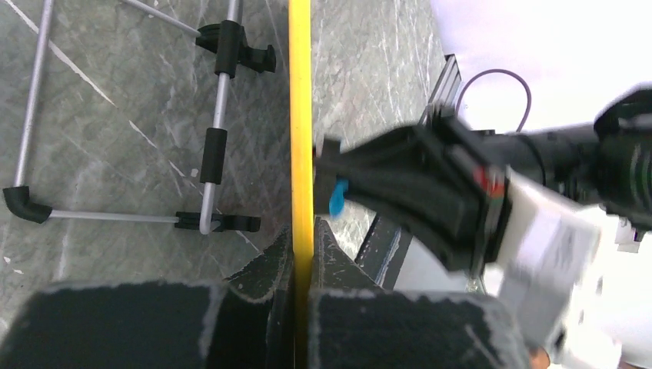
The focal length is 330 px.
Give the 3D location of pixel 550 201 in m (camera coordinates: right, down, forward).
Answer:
(0.101, 0.007, 0.148)

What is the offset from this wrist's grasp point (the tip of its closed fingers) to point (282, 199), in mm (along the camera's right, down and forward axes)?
(-39, -4, 205)

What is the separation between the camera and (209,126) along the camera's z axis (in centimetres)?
28.5

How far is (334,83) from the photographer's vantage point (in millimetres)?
419

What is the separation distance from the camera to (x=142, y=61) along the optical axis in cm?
24.1

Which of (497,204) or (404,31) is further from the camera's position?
(404,31)

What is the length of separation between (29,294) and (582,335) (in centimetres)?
28.3

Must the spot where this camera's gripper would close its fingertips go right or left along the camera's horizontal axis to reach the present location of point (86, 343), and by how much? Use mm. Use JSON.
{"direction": "left", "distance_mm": 16}

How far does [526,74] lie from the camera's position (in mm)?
709

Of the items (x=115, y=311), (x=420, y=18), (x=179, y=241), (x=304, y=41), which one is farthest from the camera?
(x=420, y=18)

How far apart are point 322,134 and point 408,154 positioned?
192mm

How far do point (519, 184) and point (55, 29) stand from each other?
281 millimetres

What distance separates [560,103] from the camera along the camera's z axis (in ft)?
2.362

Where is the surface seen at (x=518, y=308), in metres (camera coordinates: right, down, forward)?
(0.077, 0.048, 0.130)

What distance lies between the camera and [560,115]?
0.741 meters

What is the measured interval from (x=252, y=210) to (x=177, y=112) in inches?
4.44

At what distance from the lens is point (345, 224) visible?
447mm

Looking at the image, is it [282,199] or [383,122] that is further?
[383,122]

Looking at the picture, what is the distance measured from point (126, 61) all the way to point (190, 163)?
0.085m

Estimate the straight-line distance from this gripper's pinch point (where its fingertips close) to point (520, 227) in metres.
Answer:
0.100

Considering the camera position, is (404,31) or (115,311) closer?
(115,311)

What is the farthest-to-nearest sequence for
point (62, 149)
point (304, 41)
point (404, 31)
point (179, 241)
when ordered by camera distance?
point (404, 31), point (179, 241), point (62, 149), point (304, 41)

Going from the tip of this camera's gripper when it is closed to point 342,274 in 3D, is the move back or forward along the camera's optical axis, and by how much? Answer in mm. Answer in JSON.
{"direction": "back", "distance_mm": 65}

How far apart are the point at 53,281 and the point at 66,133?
0.306 feet

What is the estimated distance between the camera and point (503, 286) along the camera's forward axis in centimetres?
13.4

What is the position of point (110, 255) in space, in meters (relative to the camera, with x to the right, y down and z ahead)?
(-0.150, 0.048, 0.229)

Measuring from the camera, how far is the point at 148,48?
244 mm
